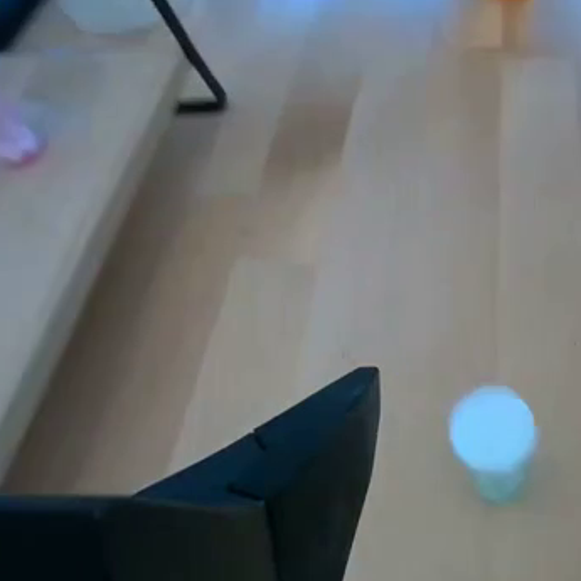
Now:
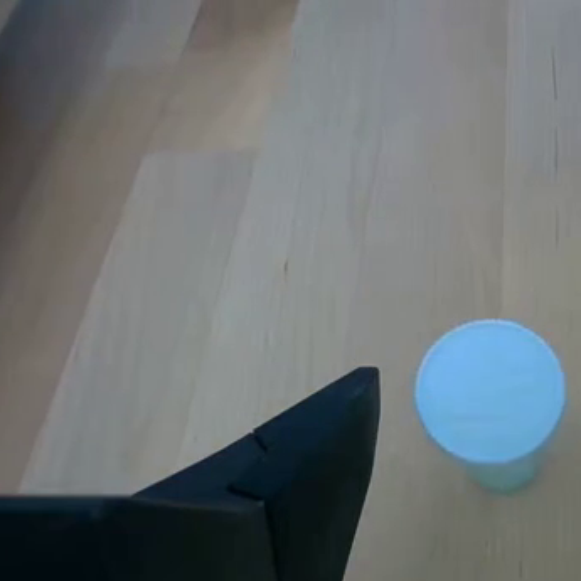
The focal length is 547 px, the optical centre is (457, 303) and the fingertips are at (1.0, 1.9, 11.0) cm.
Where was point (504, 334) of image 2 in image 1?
[502, 399]
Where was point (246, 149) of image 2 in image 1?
[309, 260]
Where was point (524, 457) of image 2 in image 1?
[512, 468]
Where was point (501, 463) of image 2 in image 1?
[495, 474]
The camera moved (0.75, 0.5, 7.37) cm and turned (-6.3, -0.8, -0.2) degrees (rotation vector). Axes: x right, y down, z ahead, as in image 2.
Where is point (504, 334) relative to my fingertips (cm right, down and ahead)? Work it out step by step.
Match in image 1: (502, 399)
Lens distortion: small
With the camera's turn undone = (502, 399) rotated by (6.3, 0.8, 0.2) degrees = (509, 338)
Shift in x = 509 - 504 = 5 px, too small to triangulate
Estimated depth: about 9.7 cm
Right of the camera = (x - centre x) * depth / focal length = (504 - 457) * 9.7 / 547 = 0.8 cm
Down from the camera = (y - centre y) * depth / focal length = (334 - 303) * 9.7 / 547 = 0.5 cm
Offset = (right, down, depth) - fingertips = (0.8, 0.5, 9.7) - (1.0, 1.9, 11.0) = (-0.2, -1.4, -1.3) cm
If I closed now, would that point be between the fingertips? maybe
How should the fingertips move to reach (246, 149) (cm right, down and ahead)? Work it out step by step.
Match in image 1: (309, 260)
Lens distortion: small
With the camera's turn undone = (309, 260) rotated by (6.3, 0.8, 0.2) degrees = (315, 198)
Shift in x = 315 - 246 = 69 px
Pixels from centre = 315 - 457 = -142 px
Depth = (focal length * move right - pixels from centre * move ahead) / shift = (547 * 0.75 - (-142) * 7.37) / 69 = (410.25 - (-1046.54)) / 69 = 1456.79 / 69 = 21.1 cm
Right of the camera = (x - centre x) * depth / focal length = (246 - 457) * 21.1 / 547 = -8.1 cm
Down from the camera = (y - centre y) * depth / focal length = (149 - 303) * 21.1 / 547 = -5.9 cm
Offset = (right, down, depth) - fingertips = (-8.1, -5.9, 21.1) - (1.0, 1.9, 11.0) = (-9.1, -7.8, 10.1) cm
If I closed now, would that point be between the fingertips? no
